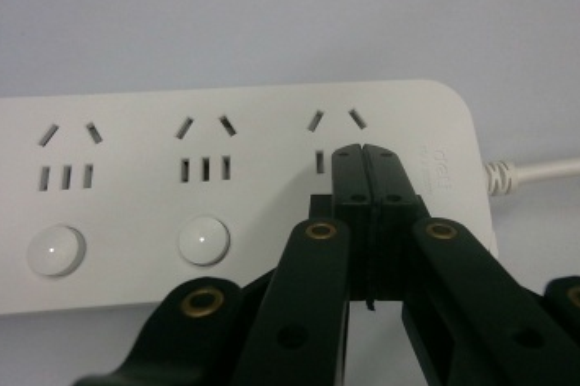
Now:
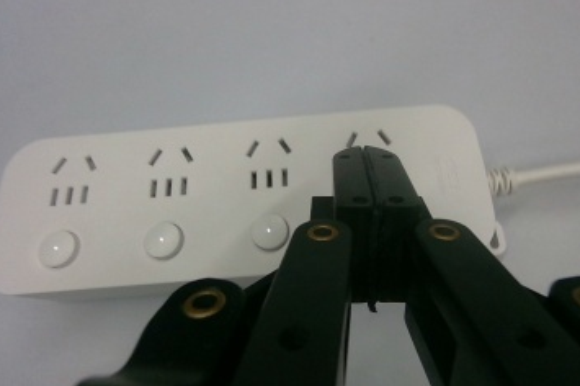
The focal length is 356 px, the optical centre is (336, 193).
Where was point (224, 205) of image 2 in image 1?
[146, 202]
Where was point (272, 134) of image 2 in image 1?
[212, 110]
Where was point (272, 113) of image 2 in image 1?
[221, 83]
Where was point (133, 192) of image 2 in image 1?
[19, 182]
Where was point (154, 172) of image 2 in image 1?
[51, 156]
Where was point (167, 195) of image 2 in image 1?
[69, 187]
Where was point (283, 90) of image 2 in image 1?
[236, 55]
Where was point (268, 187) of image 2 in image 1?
[206, 179]
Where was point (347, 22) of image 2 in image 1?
out of view
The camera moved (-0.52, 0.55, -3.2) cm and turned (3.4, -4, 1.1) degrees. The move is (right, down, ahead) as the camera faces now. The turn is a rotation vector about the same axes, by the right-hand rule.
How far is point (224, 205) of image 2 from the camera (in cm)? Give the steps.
Same point in image 1: (146, 202)
Lens distortion: small
With the camera's turn undone = (146, 202) rotated by (-3.4, 4, -1.1) degrees = (177, 226)
Parallax in x = 177 - 224 = -47 px
Pixels from centre = 177 - 336 = -159 px
Depth = (focal length * move right - pixels from centre * move ahead) / parallax = (356 * (-0.52) - (-159) * (-3.2)) / (-47) = (-185.12 - 508.8) / (-47) = -693.92 / (-47) = 14.8 cm
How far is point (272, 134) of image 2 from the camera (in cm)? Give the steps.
Same point in image 1: (212, 110)
Lens distortion: small
With the camera's turn undone = (212, 110) rotated by (-3.4, 4, -1.1) degrees = (239, 136)
Parallax in x = 239 - 272 = -33 px
Pixels from centre = 239 - 336 = -97 px
Depth = (focal length * move right - pixels from centre * move ahead) / parallax = (356 * (-0.52) - (-97) * (-3.2)) / (-33) = (-185.12 - 310.4) / (-33) = -495.52 / (-33) = 15.0 cm
